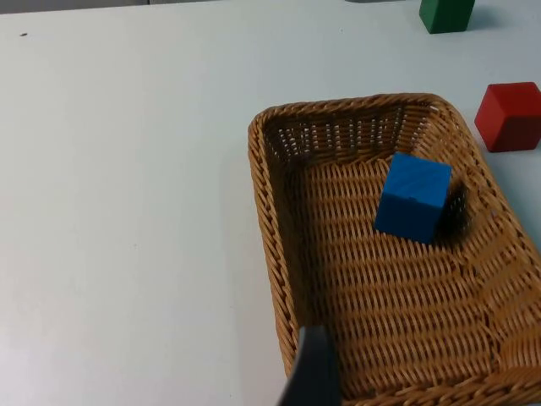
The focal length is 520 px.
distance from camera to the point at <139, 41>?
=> 67.3 cm
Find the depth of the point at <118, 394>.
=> 38.8 cm
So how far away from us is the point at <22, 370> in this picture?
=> 40.0 cm
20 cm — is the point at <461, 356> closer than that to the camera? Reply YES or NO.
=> NO
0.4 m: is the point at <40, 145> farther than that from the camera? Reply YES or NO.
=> YES
